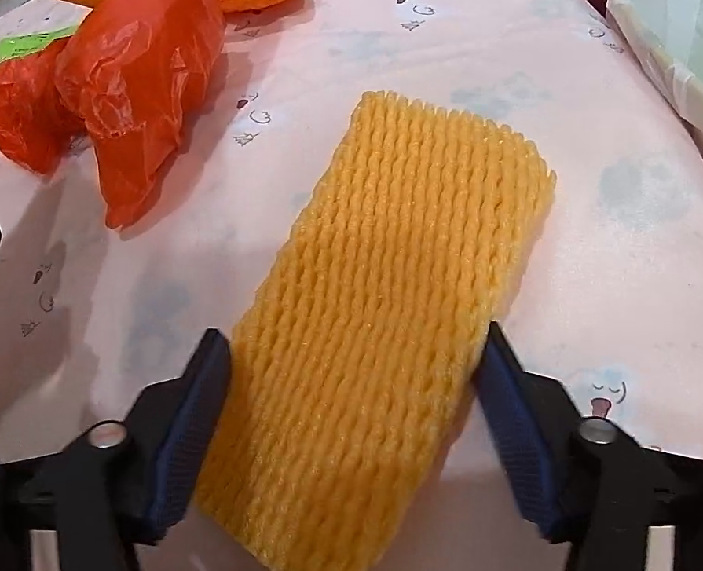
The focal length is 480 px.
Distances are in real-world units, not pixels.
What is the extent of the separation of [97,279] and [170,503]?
11.7 centimetres

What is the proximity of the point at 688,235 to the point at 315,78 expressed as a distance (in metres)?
0.16

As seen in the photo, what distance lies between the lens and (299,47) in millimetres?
213

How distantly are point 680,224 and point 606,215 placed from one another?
1.02 inches

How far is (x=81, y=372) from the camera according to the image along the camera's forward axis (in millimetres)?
144

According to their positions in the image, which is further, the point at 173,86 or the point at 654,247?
the point at 173,86

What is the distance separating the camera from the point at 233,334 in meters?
0.13

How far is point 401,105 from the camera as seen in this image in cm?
14.0

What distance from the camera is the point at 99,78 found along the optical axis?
5.55 inches

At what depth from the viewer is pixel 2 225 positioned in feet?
0.63

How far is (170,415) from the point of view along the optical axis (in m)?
0.09

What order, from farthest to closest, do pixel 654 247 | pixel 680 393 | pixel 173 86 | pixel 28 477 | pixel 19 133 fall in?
pixel 19 133 → pixel 173 86 → pixel 654 247 → pixel 680 393 → pixel 28 477

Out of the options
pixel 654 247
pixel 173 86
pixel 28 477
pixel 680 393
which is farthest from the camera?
pixel 173 86

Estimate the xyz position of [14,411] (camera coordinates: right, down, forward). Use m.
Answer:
(-0.118, 0.049, 0.139)

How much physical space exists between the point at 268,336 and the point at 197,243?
57 millimetres

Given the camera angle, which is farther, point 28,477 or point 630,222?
point 630,222

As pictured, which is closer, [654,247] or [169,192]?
[654,247]

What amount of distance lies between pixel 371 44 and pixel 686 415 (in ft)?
0.64

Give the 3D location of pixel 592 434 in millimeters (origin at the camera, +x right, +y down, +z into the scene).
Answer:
(42, 27, 75)

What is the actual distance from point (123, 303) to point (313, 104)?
107 mm

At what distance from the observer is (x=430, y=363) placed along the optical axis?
11.1 cm

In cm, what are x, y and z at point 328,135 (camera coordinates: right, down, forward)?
(-0.9, -5.6, 17.6)

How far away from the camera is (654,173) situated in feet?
0.45
